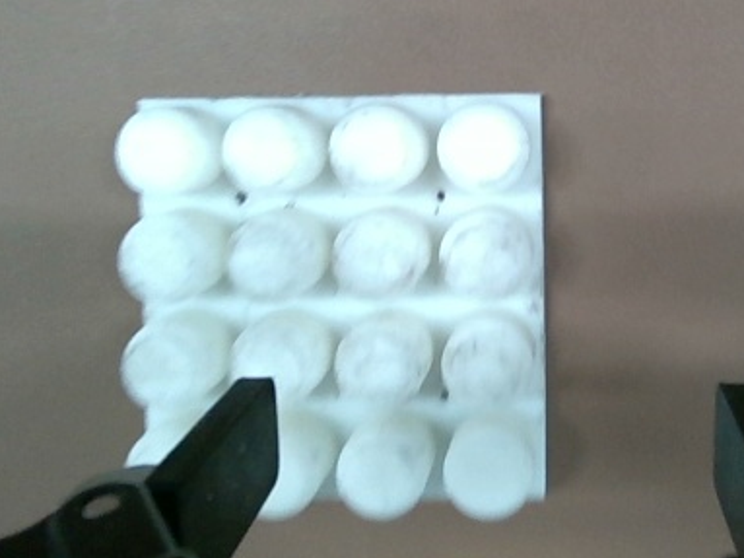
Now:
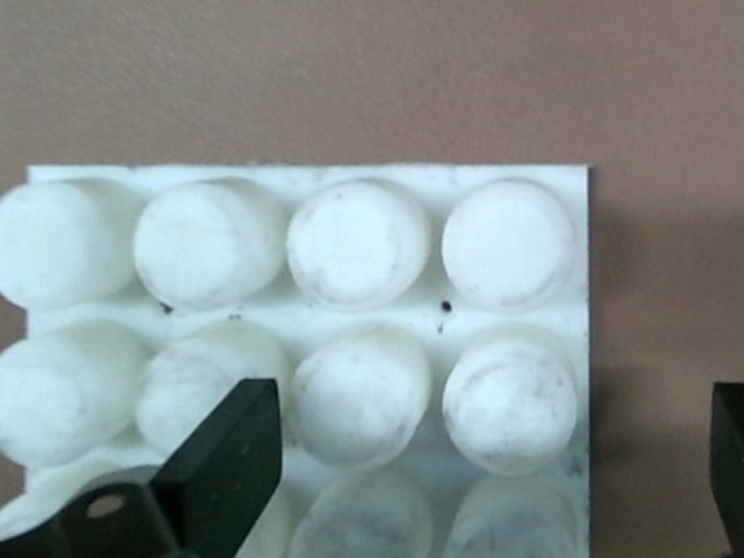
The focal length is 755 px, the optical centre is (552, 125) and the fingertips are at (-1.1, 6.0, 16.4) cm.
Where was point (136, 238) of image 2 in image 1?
[222, 146]
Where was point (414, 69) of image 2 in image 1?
[415, 26]
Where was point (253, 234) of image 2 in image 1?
[304, 142]
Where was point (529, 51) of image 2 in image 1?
[498, 12]
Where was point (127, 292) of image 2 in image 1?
[217, 183]
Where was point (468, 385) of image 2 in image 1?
[457, 241]
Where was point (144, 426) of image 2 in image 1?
[235, 273]
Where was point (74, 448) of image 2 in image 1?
[187, 288]
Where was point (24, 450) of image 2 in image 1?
[153, 289]
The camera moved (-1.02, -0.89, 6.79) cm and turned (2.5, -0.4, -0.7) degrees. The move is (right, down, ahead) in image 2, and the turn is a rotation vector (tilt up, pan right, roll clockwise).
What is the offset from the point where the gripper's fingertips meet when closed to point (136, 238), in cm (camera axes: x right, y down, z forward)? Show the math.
Same point in image 1: (222, 146)
Lens distortion: small
With the camera's turn undone = (222, 146) rotated by (-2.5, 0.4, 0.7) degrees = (227, 175)
Parallax in x = 227 - 136 = 91 px
Pixels from centre = 227 - 552 = -325 px
Depth = (focal length × move right - pixels from centre × move ahead) / parallax = (755 × (-1.02) - (-325) × 6.79) / 91 = (-770.1 - (-2206.75)) / 91 = 1436.65 / 91 = 15.8 cm
Right of the camera = (x - centre x) × depth / focal length = (136 - 552) × 15.8 / 755 = -8.7 cm
Down from the camera = (y - centre y) × depth / focal length = (238 - 125) × 15.8 / 755 = 2.4 cm
Offset = (right, down, depth) - fingertips = (-8.7, 2.4, 15.8) - (-1.1, 6.0, 16.4) = (-7.6, -3.6, -0.6) cm
Between the fingers? no
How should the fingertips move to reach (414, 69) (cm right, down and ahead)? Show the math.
Same point in image 1: (415, 26)
Lens distortion: small, but there's too little parallax to triangulate reliably
Depth ≈ 17.5 cm
Right of the camera = (x - centre x) × depth / focal length = (414 - 552) × 17.5 / 755 = -3.2 cm
Down from the camera = (y - centre y) × depth / focal length = (69 - 125) × 17.5 / 755 = -1.3 cm
Offset = (right, down, depth) - fingertips = (-3.2, -1.3, 17.5) - (-1.1, 6.0, 16.4) = (-2.1, -7.3, 1.1) cm
Between the fingers? no
